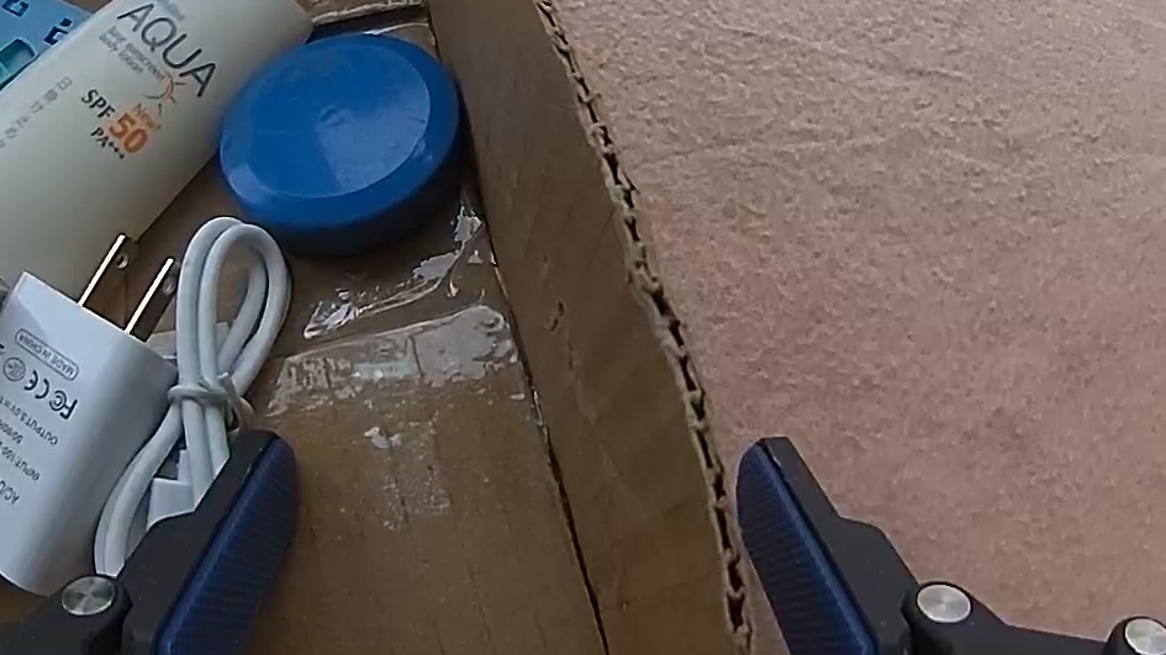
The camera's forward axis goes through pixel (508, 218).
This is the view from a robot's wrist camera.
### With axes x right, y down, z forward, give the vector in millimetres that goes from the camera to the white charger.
[-73, 26, 101]

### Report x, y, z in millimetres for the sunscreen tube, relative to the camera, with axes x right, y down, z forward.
[-79, -20, 133]

